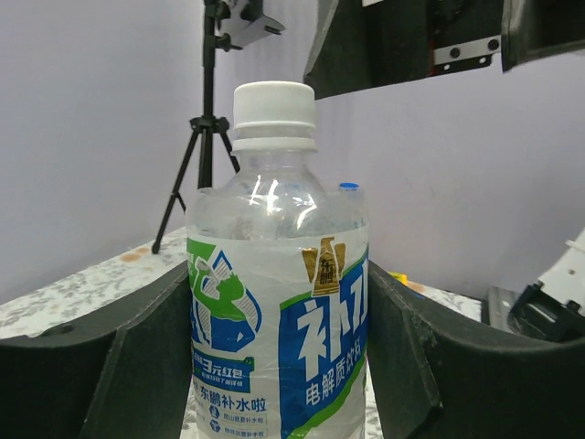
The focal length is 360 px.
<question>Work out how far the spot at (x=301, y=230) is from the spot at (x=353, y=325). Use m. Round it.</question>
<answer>0.04m</answer>
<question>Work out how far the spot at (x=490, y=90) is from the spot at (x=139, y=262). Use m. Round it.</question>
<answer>0.75m</answer>
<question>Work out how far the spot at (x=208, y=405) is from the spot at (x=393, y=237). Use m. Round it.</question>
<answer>0.73m</answer>
